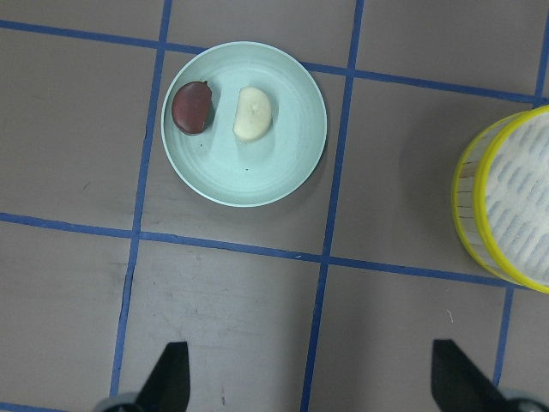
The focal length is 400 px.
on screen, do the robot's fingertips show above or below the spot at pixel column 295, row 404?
In the image, the robot's fingertips are above the spot at pixel column 295, row 404.
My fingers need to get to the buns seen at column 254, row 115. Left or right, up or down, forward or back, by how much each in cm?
Approximately 3.9cm left, 13.2cm up and 32.1cm forward.
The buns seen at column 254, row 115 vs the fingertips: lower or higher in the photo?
The buns seen at column 254, row 115 is higher in the photo.
